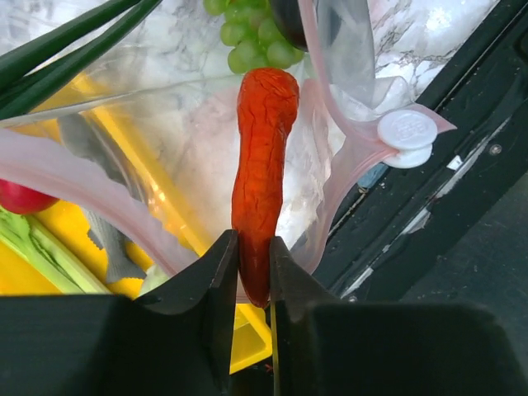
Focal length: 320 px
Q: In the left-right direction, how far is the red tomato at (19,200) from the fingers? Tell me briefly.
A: It's 23.9 cm left.
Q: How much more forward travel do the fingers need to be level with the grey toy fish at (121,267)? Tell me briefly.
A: 10.8 cm in the pointing direction.
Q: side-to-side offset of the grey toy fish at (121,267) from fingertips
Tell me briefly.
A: I'd say 16.9 cm left.
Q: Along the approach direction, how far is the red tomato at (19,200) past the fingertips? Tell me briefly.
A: About 12.4 cm along the axis.
